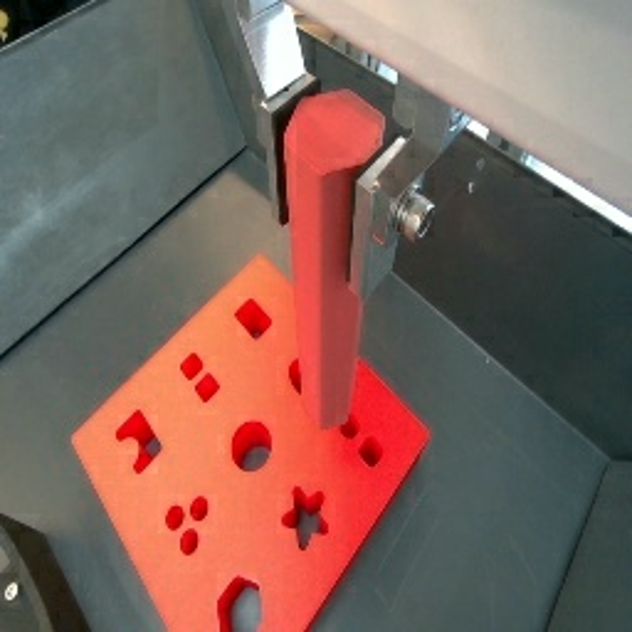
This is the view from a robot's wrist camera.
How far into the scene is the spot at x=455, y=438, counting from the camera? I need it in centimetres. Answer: The depth of the spot at x=455, y=438 is 38.6 cm.
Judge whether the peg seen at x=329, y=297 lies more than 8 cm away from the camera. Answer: yes
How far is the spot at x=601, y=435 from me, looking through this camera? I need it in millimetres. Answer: The spot at x=601, y=435 sits 367 mm from the camera.
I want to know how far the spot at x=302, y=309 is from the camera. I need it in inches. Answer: The spot at x=302, y=309 is at a depth of 6.5 in.
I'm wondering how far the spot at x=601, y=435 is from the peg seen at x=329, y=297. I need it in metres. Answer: The vector from the peg seen at x=329, y=297 to the spot at x=601, y=435 has a length of 0.361 m.
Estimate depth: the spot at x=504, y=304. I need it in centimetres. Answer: The distance between the lens and the spot at x=504, y=304 is 37.2 cm.
